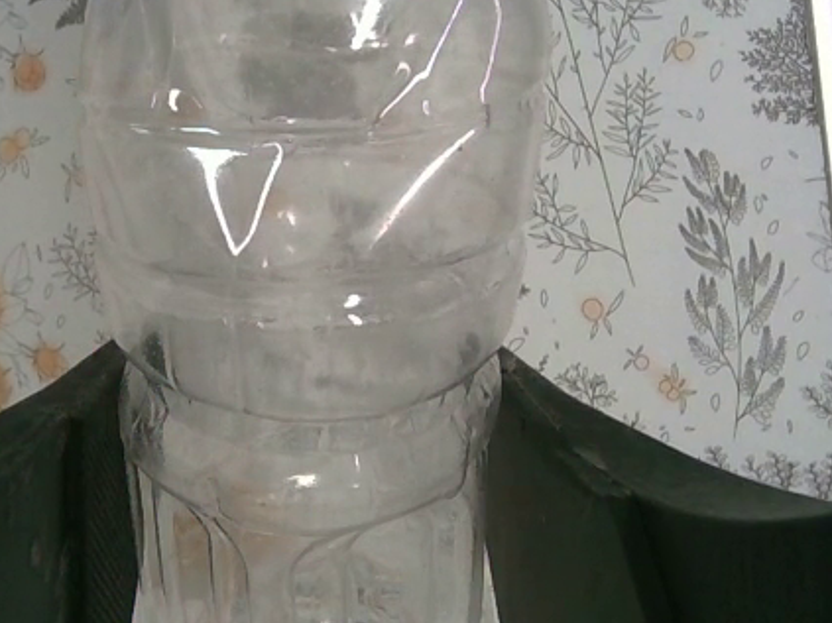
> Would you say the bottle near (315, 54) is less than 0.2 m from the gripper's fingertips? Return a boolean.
true
